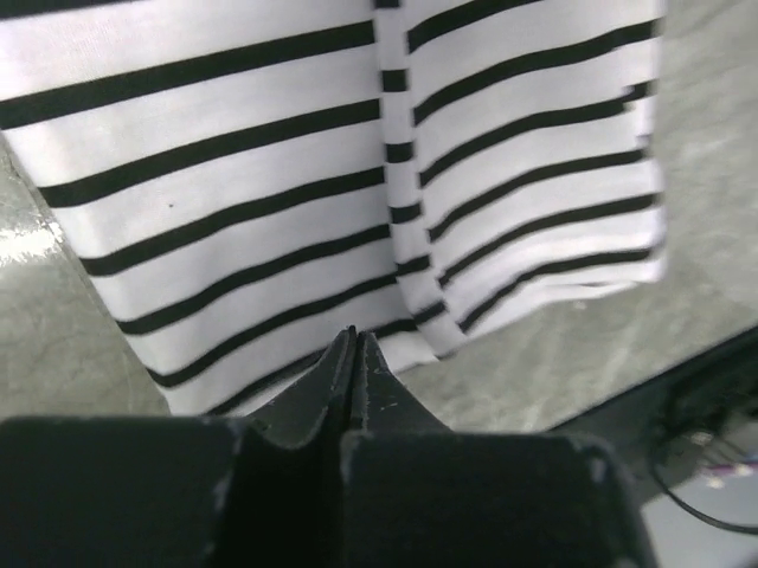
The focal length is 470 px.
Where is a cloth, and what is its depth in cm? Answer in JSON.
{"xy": [267, 176], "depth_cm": 13.2}
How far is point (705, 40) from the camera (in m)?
0.170
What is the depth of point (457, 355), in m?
0.194
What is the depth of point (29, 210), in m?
0.114
